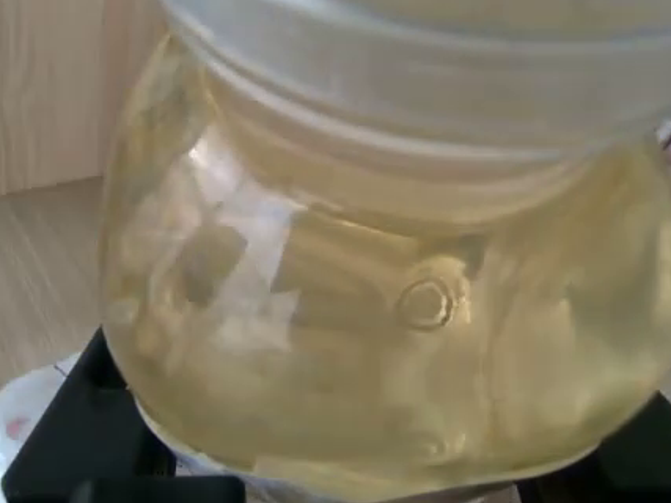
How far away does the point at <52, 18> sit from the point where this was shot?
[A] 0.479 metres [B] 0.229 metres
[A]
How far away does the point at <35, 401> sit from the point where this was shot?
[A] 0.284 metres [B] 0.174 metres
[A]
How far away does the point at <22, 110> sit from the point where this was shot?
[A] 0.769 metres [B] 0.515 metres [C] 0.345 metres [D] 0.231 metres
[B]
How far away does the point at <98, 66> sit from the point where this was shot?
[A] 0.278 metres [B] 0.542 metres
[B]
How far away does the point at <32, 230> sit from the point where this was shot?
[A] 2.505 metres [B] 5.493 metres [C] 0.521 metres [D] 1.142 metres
[C]
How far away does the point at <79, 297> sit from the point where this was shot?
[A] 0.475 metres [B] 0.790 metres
[A]
